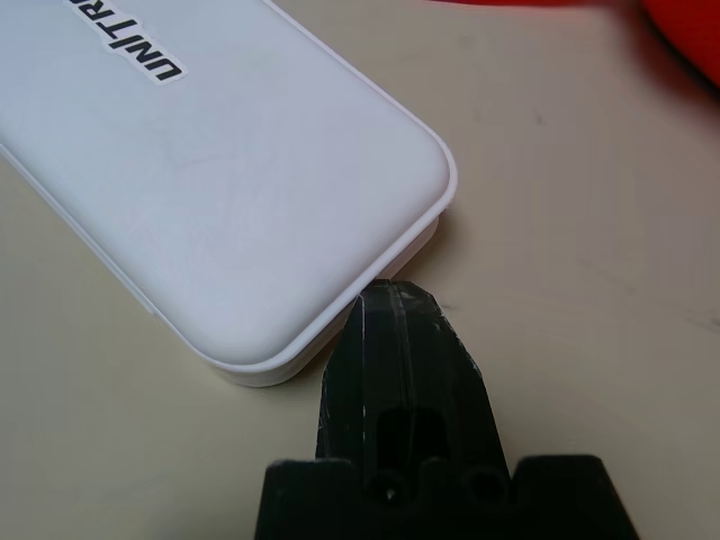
Looking through the camera, the spot at (537, 125) is about 19 centimetres away.
The distance between the camera and the spot at (645, 237) comes out to 16 centimetres.
The spot at (159, 135) lies at a distance from the spot at (42, 483) of about 9 centimetres.
The spot at (42, 483) is at a depth of 10 centimetres.
Measured from the camera, the spot at (159, 135) is 12 centimetres away.
From the look of it, the spot at (254, 118) is 12 centimetres from the camera.
